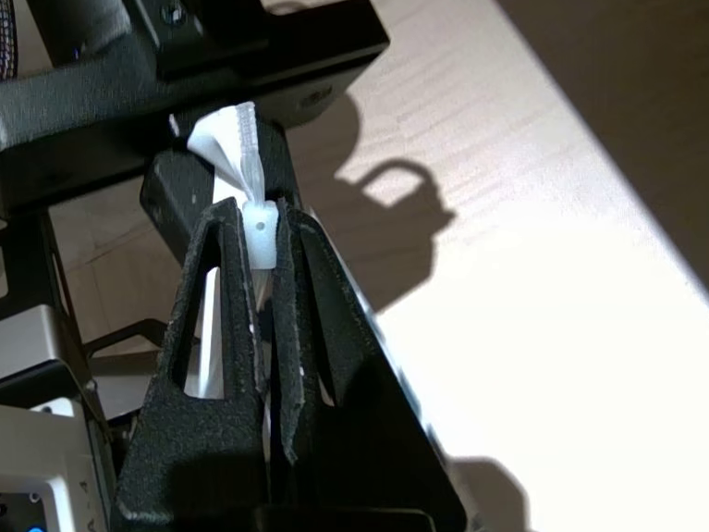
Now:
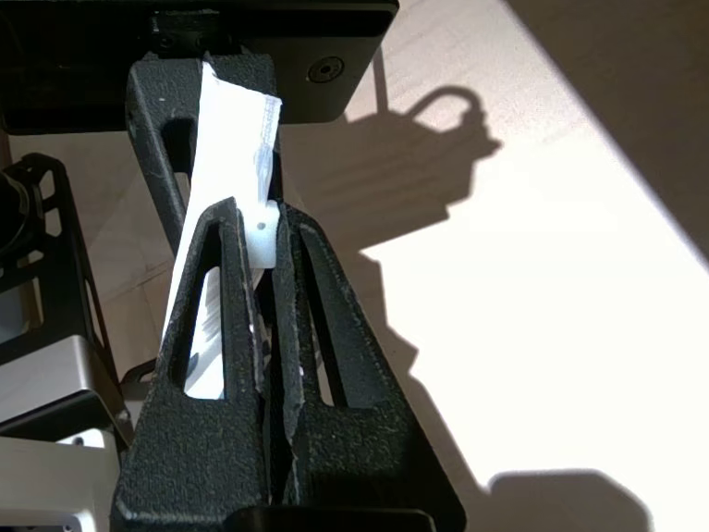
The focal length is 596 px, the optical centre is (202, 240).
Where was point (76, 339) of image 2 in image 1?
[43, 308]
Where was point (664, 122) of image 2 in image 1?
[630, 107]
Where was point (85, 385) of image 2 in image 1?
[53, 354]
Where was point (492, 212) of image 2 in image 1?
[475, 185]
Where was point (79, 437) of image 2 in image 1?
[48, 405]
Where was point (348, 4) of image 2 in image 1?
moved
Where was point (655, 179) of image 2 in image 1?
[622, 158]
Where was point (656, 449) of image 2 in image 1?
[622, 397]
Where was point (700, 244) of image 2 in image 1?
[660, 217]
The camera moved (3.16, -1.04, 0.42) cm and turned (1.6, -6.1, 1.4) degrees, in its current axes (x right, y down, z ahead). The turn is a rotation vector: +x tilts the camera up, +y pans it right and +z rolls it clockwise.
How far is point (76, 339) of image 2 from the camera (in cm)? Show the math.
Same point in image 1: (43, 308)
Lens distortion: small
Without the rotation = (43, 308) rotated by (-1.6, 6.1, -1.4) degrees = (111, 326)
Parallax in x = 111 − 76 = 35 px
Pixels from centre = 111 − 202 = -91 px
Depth = (focal length × move right − pixels from centre × move ahead) ÷ parallax = (596 × 3.16 − (-91) × 0.42) ÷ 35 = (1883.36 − (-38.22)) ÷ 35 = 1921.58 ÷ 35 = 54.9 cm
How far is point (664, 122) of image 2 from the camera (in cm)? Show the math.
Same point in image 1: (630, 107)
Lens distortion: too large to triangulate
Depth ≈ 25.9 cm
